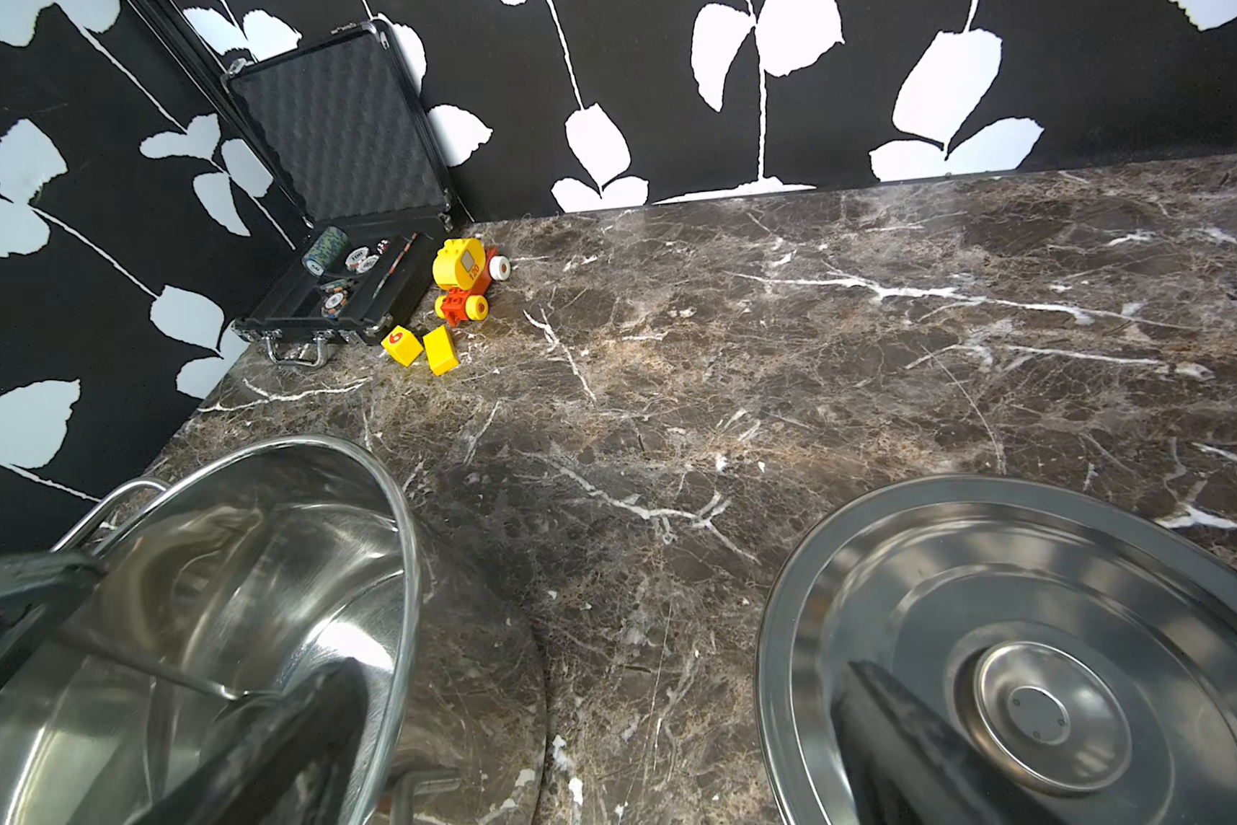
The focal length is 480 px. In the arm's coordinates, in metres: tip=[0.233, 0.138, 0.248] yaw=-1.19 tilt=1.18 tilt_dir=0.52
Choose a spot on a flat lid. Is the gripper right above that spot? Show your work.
Flat lid: pixel (1030, 618)
Going straight down, the gripper lands at: (725, 781)
Offset right in the picture ~ 0.171 m
Offset up in the picture ~ 0.064 m
Picture right, in the arm's axes = (cos(yaw), sin(yaw)) = (cos(-1.19), sin(-1.19)) = (0.372, -0.928)
Picture up, in the arm's axes = (-sin(yaw), cos(yaw)) = (0.928, 0.372)
Move = offset right * picture right + offset up * picture up = 0.171 * (0.372, -0.928) + 0.064 * (0.928, 0.372) = (0.123, -0.135) m
Target = tip + move = (0.233, 0.138) + (0.123, -0.135) = (0.356, 0.003) m
Length of the move = sqrt(0.123**2 + (-0.135)**2) = 0.183 m
Lined up (within 0.02 m)? 0.183 >= 0.02, so no
